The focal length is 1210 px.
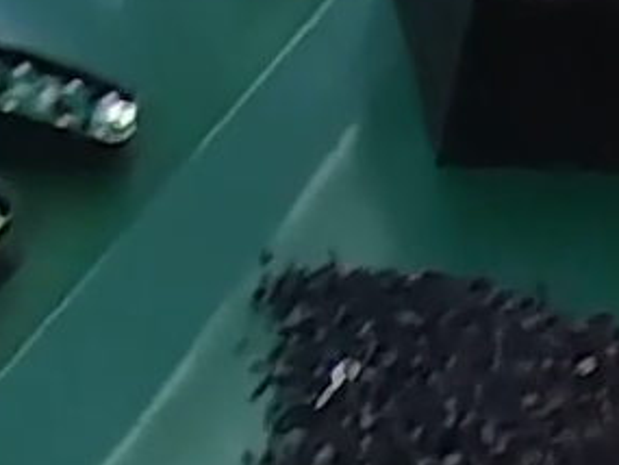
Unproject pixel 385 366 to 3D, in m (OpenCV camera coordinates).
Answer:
(0.026, 0.045, 0.408)

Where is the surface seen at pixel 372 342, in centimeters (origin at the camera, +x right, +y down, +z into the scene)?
(2.2, 3.8, 41.4)

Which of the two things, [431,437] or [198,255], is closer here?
[431,437]

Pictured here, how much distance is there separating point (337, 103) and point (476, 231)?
89 millimetres

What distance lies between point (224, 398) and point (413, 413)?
0.066m

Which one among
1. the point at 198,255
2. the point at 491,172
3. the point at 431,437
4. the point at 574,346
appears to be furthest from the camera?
the point at 198,255

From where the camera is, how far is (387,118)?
572mm

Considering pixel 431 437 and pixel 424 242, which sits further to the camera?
pixel 424 242

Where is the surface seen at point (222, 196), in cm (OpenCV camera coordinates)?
(-4.2, -1.7, 58.8)

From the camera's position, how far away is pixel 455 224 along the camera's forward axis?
55.7 cm

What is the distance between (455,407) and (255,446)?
6.6 cm

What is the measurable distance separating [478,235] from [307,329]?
0.161 metres

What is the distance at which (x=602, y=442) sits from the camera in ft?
1.283

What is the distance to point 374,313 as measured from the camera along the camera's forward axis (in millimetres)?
425

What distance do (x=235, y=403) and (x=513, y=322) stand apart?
10.0cm

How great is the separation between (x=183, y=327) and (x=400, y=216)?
0.539 ft

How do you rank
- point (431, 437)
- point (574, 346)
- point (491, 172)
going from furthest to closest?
1. point (491, 172)
2. point (574, 346)
3. point (431, 437)

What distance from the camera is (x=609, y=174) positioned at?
0.530m

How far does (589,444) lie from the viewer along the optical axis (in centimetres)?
38.9

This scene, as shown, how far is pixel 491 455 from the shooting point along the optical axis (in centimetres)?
38.0

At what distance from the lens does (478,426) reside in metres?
0.382

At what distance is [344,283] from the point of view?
1.451 ft

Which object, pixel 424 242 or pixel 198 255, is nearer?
pixel 424 242
